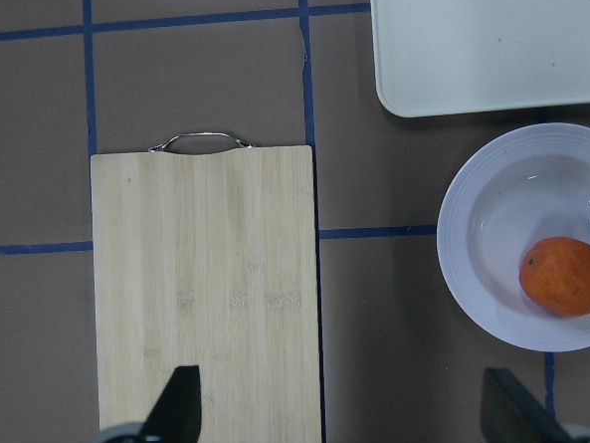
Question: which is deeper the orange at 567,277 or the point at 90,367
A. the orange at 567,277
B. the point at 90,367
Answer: B

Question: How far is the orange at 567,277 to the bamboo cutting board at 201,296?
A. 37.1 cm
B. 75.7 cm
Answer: A

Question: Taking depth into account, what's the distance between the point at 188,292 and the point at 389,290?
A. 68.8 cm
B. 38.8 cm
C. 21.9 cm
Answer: C

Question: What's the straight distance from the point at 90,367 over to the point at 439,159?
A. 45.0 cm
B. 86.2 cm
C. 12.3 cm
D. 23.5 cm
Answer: A

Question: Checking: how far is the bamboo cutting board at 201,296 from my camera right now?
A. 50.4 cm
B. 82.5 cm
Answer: A

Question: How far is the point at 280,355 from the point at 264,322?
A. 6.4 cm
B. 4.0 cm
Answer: B

